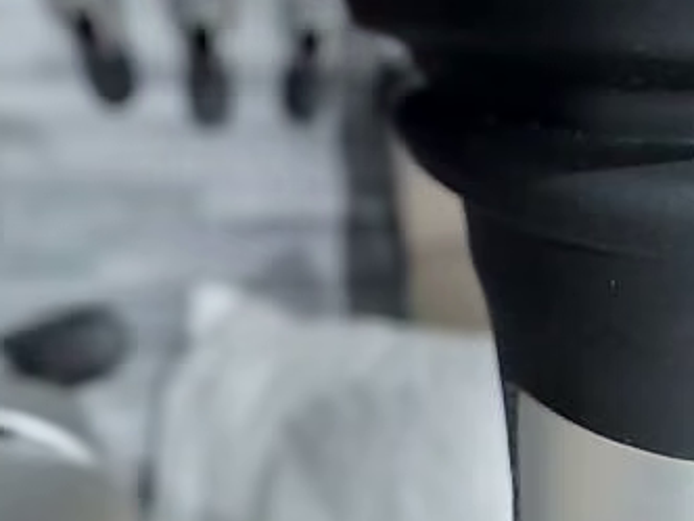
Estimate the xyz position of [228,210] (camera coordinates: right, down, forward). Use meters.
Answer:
(-0.116, -0.049, 0.631)

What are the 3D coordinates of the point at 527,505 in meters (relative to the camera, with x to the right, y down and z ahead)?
(0.029, 0.039, 0.111)

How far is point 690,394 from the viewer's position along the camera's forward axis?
88 millimetres

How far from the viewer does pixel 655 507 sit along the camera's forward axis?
0.097m

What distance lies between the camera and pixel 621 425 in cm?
9.4

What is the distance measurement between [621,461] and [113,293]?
1.838 feet

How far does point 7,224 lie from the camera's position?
576 mm

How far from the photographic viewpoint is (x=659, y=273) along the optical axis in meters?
0.080

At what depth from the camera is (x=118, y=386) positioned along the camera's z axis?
583mm

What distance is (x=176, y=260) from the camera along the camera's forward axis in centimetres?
61.3

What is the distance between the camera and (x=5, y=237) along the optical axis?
0.575 metres

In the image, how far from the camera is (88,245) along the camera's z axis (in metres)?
0.594

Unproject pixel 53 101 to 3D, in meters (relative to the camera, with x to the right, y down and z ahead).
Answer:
(-0.279, -0.151, 0.594)
